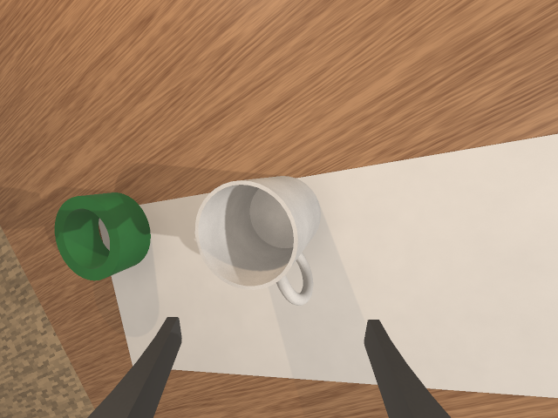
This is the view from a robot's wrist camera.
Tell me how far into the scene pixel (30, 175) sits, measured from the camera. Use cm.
41.6 cm

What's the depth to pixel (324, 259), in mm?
295 mm

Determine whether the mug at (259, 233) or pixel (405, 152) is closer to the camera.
Pixel (405, 152)

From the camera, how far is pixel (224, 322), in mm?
347 mm

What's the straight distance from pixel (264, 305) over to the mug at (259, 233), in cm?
8.9 cm

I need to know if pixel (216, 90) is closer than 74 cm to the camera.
Yes

